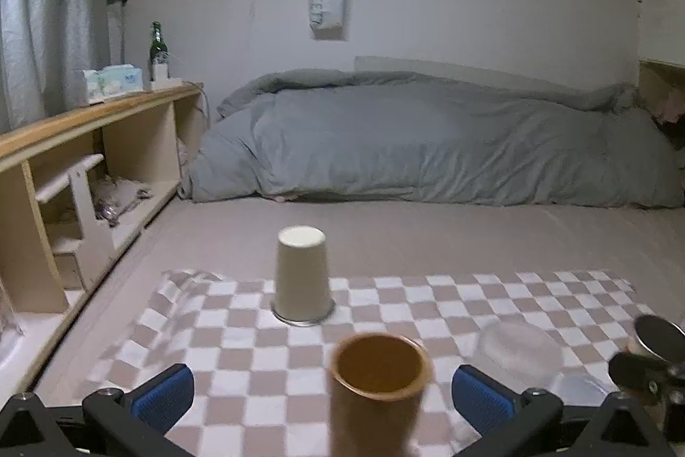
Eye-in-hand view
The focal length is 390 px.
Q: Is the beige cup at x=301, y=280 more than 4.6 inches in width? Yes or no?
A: no
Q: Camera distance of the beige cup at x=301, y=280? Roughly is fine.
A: 19 inches
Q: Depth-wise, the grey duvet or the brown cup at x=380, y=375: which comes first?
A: the brown cup
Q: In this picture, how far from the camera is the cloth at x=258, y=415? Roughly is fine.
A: 14 inches
